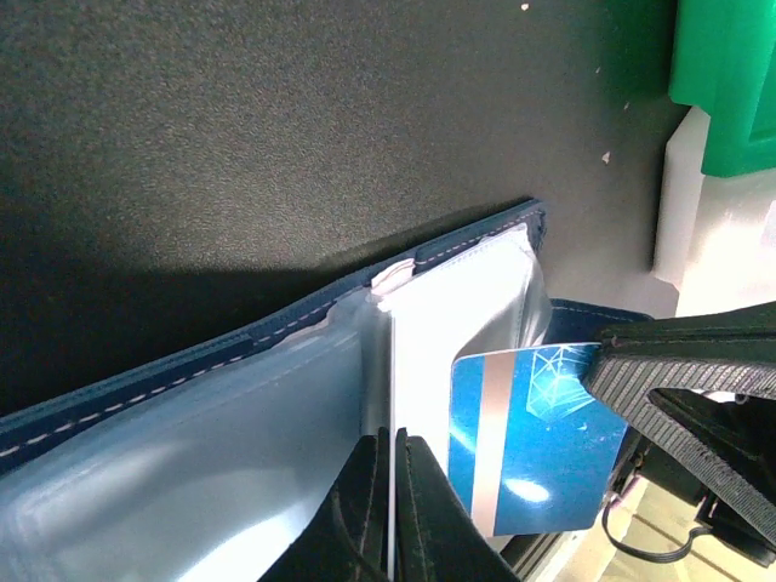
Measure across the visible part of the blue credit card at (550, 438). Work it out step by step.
Real span ≈ 5.3 cm
Edge pixels: (451, 445), (624, 434)
Span in the image = √((624 − 451)² + (445 − 434)²) = 173 px
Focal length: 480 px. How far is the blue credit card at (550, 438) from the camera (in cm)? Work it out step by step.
Distance from the camera = focal length × real span ÷ span in the image = 480 × 5.3 ÷ 173 = 14.7 cm
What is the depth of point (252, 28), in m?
0.066
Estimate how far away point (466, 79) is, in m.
0.101
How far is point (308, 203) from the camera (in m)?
0.084
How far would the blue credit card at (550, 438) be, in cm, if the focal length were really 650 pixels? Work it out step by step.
Distance from the camera = focal length × real span ÷ span in the image = 650 × 5.3 ÷ 173 = 19.9 cm
